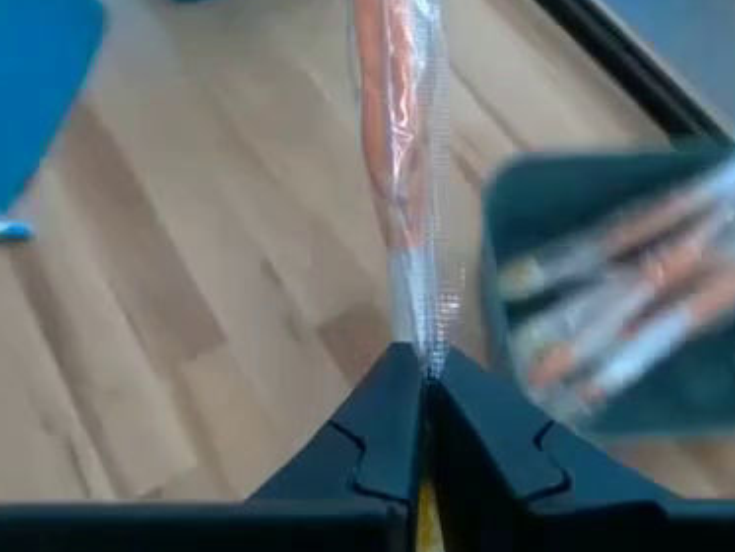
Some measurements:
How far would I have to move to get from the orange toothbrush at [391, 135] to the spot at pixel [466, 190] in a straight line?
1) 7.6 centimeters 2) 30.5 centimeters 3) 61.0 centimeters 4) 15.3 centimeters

2

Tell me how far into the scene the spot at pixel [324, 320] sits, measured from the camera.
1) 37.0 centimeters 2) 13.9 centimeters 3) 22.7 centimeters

1

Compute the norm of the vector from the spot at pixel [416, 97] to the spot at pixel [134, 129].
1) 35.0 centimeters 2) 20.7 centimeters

1

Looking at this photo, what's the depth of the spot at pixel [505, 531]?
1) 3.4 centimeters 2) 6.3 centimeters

2

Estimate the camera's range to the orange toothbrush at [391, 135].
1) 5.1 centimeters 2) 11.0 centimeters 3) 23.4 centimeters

2

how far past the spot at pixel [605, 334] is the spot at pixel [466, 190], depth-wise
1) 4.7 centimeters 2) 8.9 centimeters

2

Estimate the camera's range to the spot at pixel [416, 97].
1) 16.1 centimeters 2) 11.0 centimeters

2

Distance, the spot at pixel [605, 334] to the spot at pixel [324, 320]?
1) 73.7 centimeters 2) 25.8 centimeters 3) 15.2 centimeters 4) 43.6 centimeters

3

